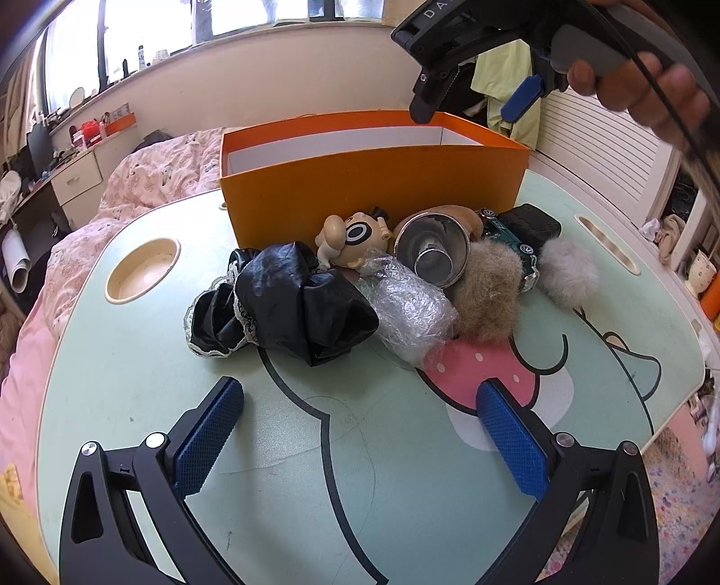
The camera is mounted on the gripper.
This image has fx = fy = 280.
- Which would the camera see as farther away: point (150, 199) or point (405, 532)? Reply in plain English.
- When point (150, 199) and point (405, 532) are compared by camera distance, the farther is point (150, 199).
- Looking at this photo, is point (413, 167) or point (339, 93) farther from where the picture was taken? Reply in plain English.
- Of point (413, 167) and point (339, 93), the one sitting further away is point (339, 93).
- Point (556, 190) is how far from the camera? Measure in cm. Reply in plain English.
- The picture puts point (556, 190) at a depth of 29.6 cm.
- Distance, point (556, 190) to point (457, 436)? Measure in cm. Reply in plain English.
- Point (556, 190) and point (457, 436) are 37.6 cm apart.
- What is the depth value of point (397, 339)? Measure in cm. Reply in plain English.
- In camera coordinates, point (397, 339) has a depth of 11.0 cm.
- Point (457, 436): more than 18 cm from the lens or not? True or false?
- False.
